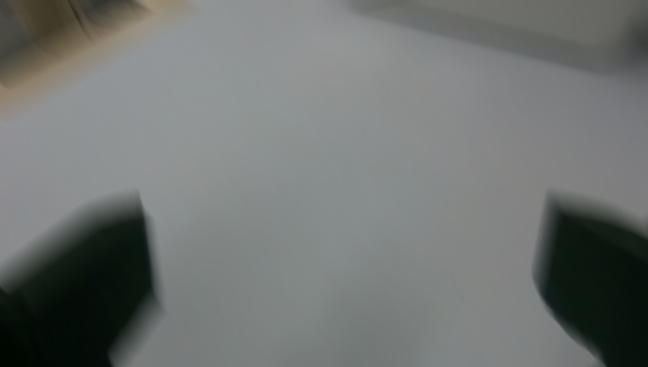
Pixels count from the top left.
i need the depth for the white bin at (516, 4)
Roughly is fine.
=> 312mm.
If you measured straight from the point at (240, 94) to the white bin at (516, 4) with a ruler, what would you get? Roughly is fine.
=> 223mm.
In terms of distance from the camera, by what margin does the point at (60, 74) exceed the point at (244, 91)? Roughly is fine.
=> 58mm.
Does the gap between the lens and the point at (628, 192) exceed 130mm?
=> Yes.
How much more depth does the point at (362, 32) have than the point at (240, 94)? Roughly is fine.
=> 56mm.
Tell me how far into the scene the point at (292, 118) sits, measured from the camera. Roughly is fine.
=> 291mm.
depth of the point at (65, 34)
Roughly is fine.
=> 1538mm.
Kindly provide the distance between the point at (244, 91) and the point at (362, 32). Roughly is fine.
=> 129mm.
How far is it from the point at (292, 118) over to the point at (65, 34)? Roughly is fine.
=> 1681mm.
